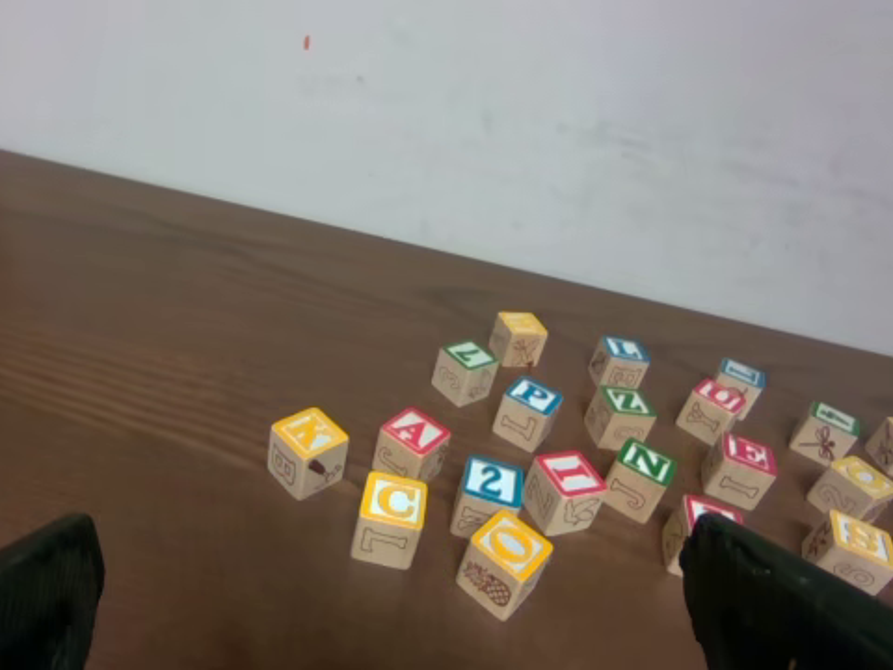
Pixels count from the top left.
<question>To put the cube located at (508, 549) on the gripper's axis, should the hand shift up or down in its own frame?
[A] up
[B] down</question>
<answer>B</answer>
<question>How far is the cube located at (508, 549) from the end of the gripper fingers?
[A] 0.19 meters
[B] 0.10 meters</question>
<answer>A</answer>
